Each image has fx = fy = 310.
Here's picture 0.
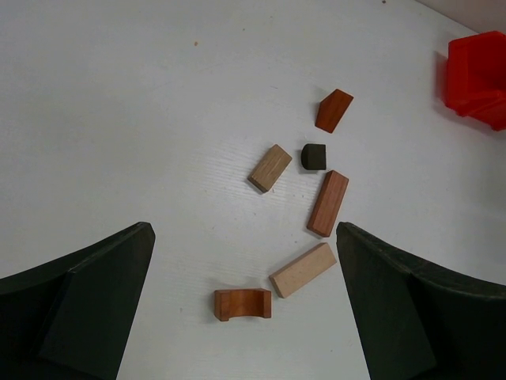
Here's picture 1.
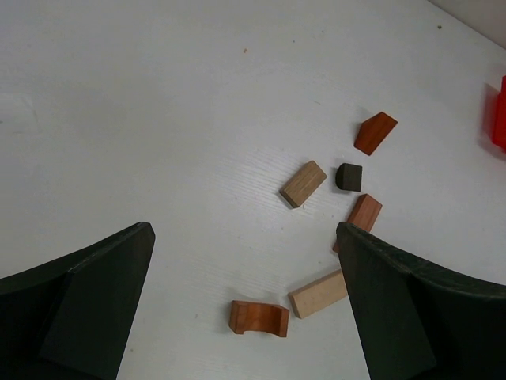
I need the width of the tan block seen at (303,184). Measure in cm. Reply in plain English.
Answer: I'd say 3.2 centimetres.
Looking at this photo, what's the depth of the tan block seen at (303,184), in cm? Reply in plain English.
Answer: Estimated at 38.7 centimetres.
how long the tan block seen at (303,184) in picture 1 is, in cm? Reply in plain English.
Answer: It's about 6.2 centimetres long.
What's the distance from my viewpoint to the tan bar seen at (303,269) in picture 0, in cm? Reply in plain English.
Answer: Somewhere near 38.8 centimetres.
